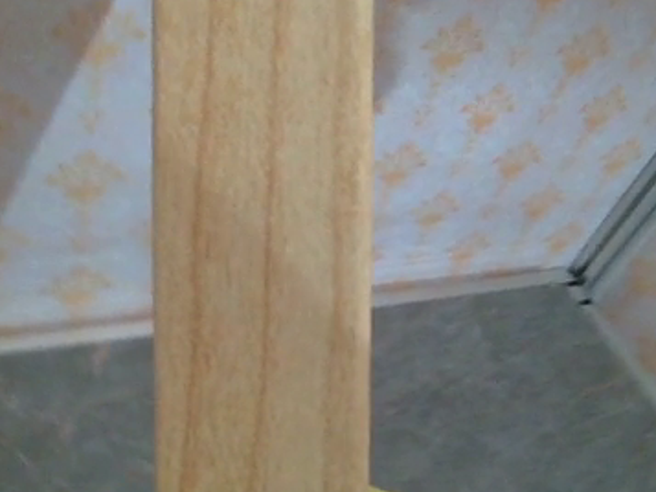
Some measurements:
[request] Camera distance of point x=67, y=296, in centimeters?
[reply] Its depth is about 62.2 centimeters.
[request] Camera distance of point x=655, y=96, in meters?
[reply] 0.757 meters.
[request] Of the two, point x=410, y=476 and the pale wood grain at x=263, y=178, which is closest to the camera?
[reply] The pale wood grain at x=263, y=178.
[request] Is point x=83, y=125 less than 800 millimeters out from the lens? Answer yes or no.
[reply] Yes.
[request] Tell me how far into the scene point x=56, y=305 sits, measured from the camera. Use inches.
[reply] Maybe 24.6 inches.
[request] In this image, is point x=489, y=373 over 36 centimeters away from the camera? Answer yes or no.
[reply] Yes.
